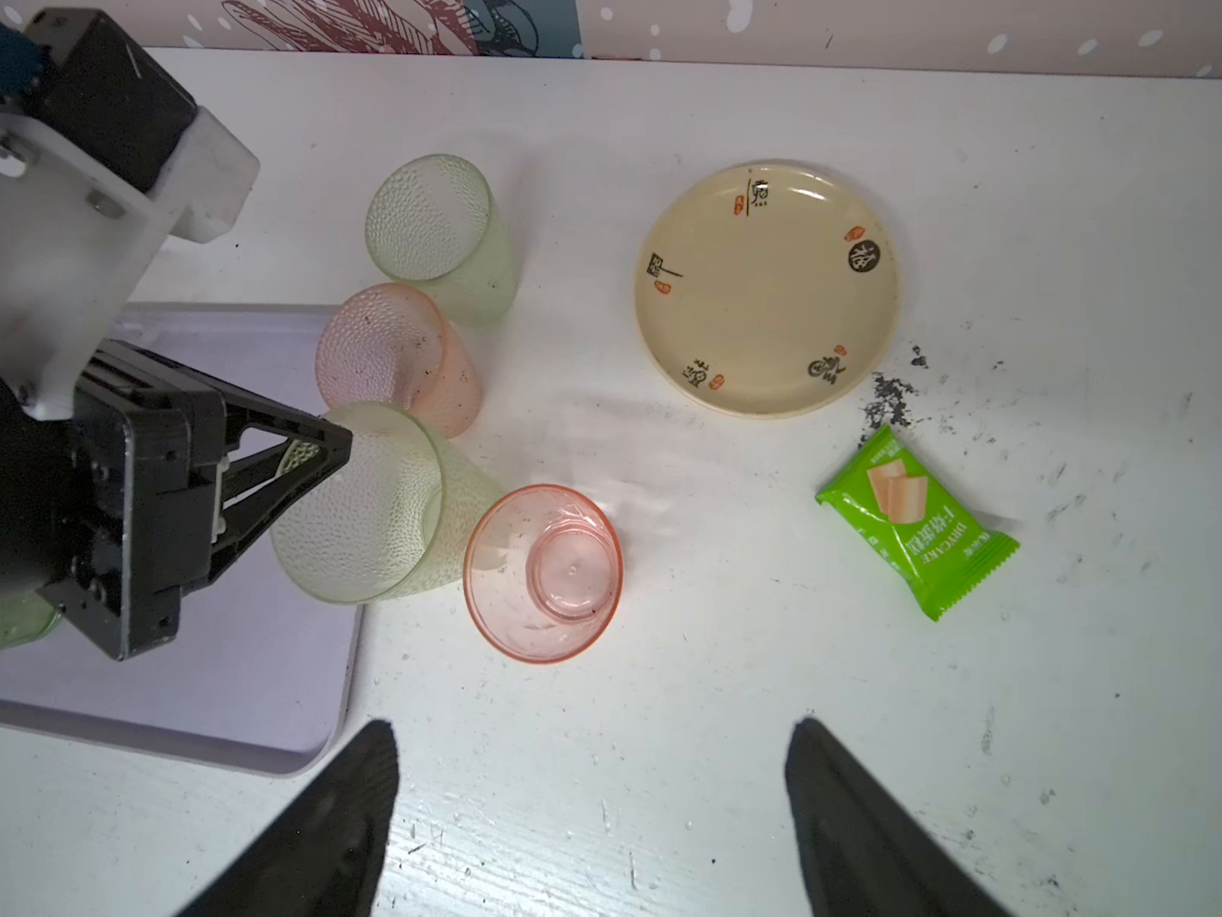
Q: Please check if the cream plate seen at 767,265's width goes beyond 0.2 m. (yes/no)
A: no
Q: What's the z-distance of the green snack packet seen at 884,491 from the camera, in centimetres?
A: Depth: 26.9 cm.
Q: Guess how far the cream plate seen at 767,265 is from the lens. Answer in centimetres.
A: 31.9 cm, roughly.
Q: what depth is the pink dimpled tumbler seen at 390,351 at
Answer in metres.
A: 0.284 m.
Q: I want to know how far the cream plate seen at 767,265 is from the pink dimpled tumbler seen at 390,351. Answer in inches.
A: approx 9.0 in
